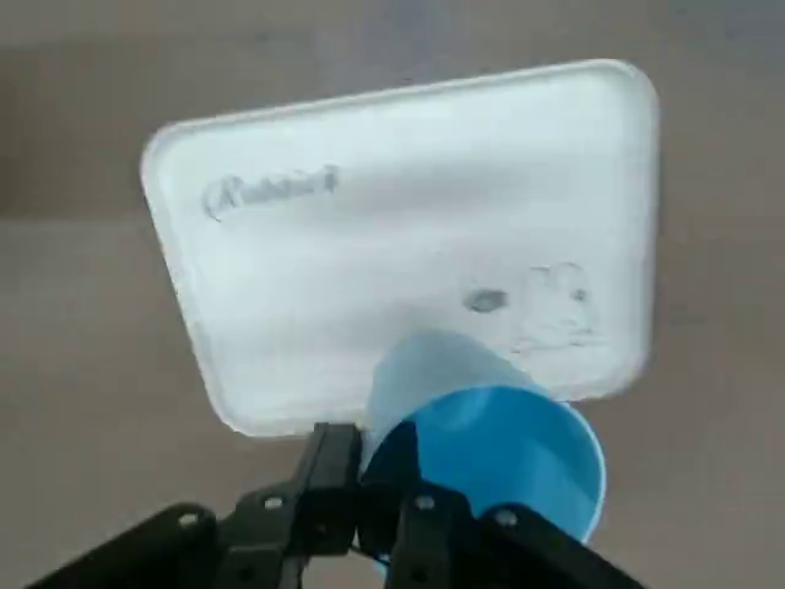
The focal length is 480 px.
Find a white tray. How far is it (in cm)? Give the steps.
Location: (328, 230)
Edge pixels: (176, 290), (655, 219)
Apparent size = √((655 - 176)² + (290 - 219)²) = 484 px
Actual size ≈ 32.4 cm
Depth = focal length × actual size / apparent size = 480 × 32.4 / 484 = 32.1 cm
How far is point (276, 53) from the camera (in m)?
0.276
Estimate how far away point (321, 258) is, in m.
0.316
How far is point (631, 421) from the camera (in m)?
0.363
